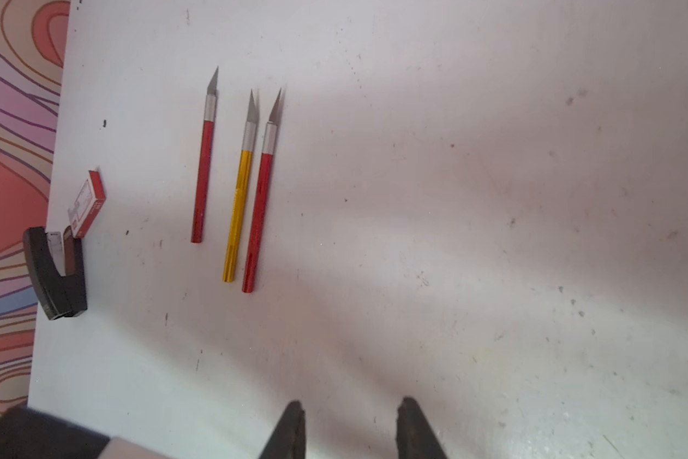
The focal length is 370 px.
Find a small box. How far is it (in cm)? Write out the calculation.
Position in the image: (90, 201)
Opposite edges: (72, 232), (100, 178)
Apparent size = sqrt((100 - 72)**2 + (232 - 178)**2) = 61 px
True size ~ 7.2 cm
Distance = focal length * true size / apparent size = 370 * 7.2 / 61 = 43.7 cm
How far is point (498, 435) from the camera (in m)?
0.172
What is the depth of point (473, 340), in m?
0.181
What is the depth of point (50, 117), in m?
0.548
